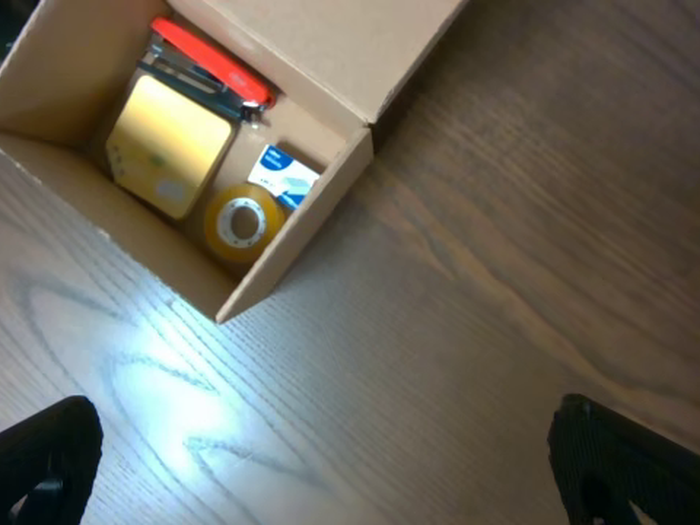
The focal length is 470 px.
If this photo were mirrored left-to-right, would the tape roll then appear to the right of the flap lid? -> yes
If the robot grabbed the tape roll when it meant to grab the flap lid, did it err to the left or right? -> left
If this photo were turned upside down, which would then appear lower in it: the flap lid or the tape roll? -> the flap lid
